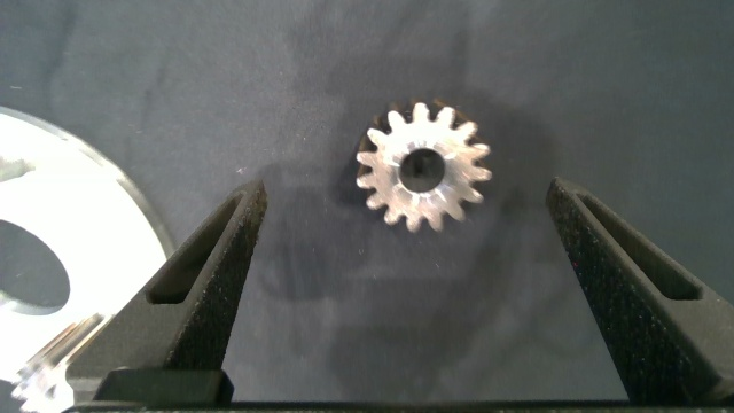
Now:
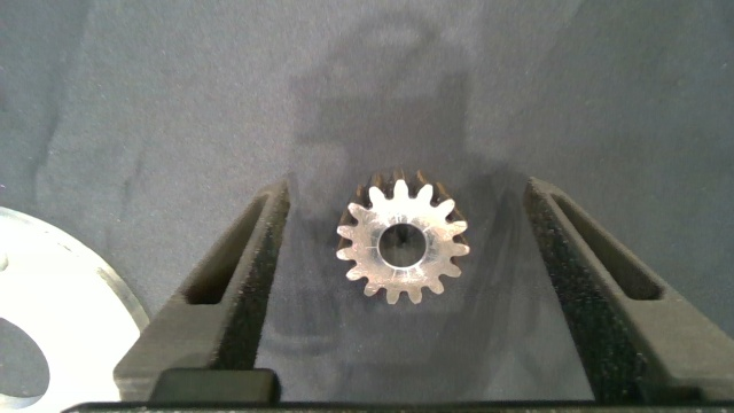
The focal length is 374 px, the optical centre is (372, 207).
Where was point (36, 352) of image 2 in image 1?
[55, 264]
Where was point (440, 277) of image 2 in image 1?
[461, 203]
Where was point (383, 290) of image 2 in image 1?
[403, 217]
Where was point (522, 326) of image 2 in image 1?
[537, 261]
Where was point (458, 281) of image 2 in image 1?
[478, 210]
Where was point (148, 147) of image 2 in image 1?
[172, 54]
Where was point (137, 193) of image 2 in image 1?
[158, 104]
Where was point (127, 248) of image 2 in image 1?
[147, 162]
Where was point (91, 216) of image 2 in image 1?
[110, 126]
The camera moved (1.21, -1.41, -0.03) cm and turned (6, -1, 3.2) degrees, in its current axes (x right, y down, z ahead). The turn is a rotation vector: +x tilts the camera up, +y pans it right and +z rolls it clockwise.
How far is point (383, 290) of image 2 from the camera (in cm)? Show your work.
Same point in image 1: (403, 217)
Lens distortion: small
With the camera's turn undone = (403, 217) rotated by (-6, 1, -3.2) degrees = (411, 255)
Disparity in y = 255 - 290 = -35 px
Pixels from centre = 255 - 207 = 48 px
Depth = (focal length * move down - pixels from centre * move ahead) / disparity = (374 * (-1.41) - 48 * (-0.03)) / (-35) = (-527.34 - (-1.44)) / (-35) = -525.9 / (-35) = 15.0 cm
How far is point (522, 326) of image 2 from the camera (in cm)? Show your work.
Same point in image 1: (537, 261)
Lens distortion: small
With the camera's turn undone = (537, 261) rotated by (-6, 1, -3.2) degrees = (552, 292)
Disparity in y = 292 - 326 = -34 px
Pixels from centre = 292 - 207 = 85 px
Depth = (focal length * move down - pixels from centre * move ahead) / disparity = (374 * (-1.41) - 85 * (-0.03)) / (-34) = (-527.34 - (-2.55)) / (-34) = -524.79 / (-34) = 15.4 cm
